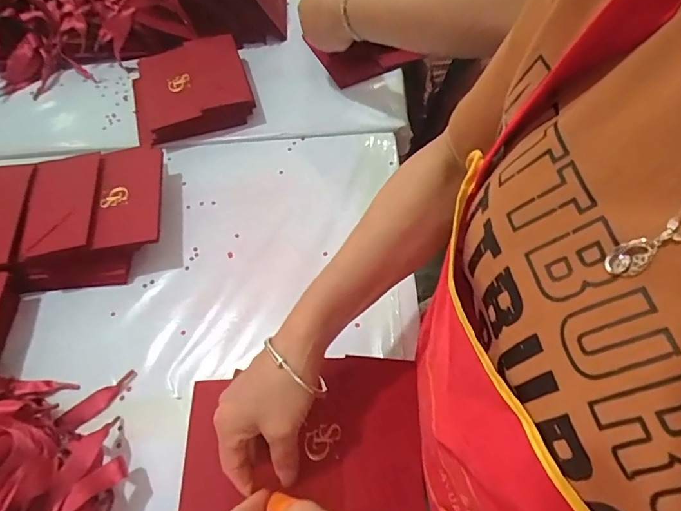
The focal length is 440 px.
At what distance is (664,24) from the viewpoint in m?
0.15

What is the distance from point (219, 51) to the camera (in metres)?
0.64

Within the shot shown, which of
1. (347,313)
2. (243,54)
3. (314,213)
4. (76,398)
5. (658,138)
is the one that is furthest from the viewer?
(243,54)

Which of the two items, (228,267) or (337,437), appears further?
(228,267)

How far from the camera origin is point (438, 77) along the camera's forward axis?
0.68m

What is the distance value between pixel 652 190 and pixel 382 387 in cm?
28.9

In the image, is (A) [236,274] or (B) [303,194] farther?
(B) [303,194]

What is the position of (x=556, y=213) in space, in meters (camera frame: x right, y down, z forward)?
(0.080, -0.016, 0.164)

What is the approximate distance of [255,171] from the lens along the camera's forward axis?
584 millimetres

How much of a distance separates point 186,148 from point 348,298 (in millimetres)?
400

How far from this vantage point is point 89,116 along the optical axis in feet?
2.11

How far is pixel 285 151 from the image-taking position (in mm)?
595

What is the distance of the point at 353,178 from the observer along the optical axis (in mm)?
562

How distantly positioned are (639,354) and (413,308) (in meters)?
0.33

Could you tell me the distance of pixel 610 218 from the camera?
0.493ft

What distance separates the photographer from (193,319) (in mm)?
483

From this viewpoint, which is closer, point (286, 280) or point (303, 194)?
point (286, 280)

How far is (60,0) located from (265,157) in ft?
1.34

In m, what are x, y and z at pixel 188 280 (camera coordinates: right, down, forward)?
(-0.172, 0.028, 0.505)

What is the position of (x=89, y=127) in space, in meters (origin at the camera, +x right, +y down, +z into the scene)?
(-0.358, -0.183, 0.636)

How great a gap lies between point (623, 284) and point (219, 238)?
45.3 centimetres

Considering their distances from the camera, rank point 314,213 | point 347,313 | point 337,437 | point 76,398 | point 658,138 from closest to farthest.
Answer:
1. point 658,138
2. point 347,313
3. point 337,437
4. point 76,398
5. point 314,213

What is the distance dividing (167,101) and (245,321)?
0.34 m
